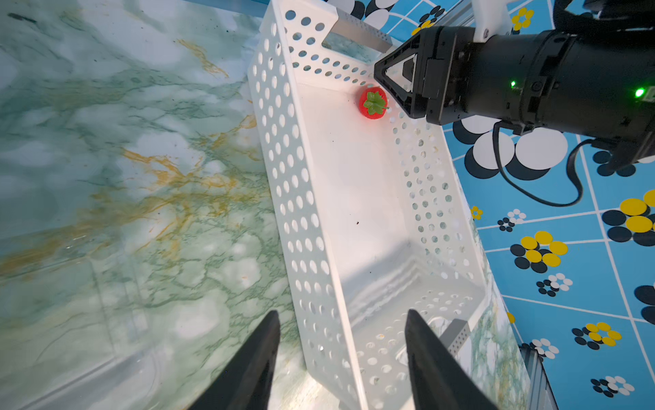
### For alignment with the strawberry located at (372, 104), how should the TCP move across and up or down in its own frame? I need it in millimetres. Just the number. Use signs: + is right and up.
[+45, +48]

### How far does the white basket located at (367, 194) sit to either side of the jaws? I need it in millimetres. Just the number. Positive means right.
+37

### Along the line the hand is pointing, how far ahead of the fingertips does the white basket located at (367, 194) lie? I need it in millimetres. Just the number.
199

